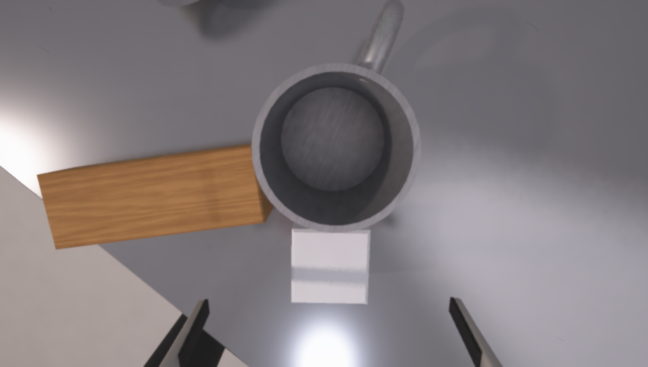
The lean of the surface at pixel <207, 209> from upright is 90°.
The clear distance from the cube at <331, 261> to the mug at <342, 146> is 1 centimetre.
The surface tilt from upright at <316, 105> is 90°.
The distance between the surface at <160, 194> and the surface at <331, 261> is 9 centimetres.
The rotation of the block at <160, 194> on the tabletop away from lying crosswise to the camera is 8°.
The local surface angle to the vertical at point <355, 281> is 90°.
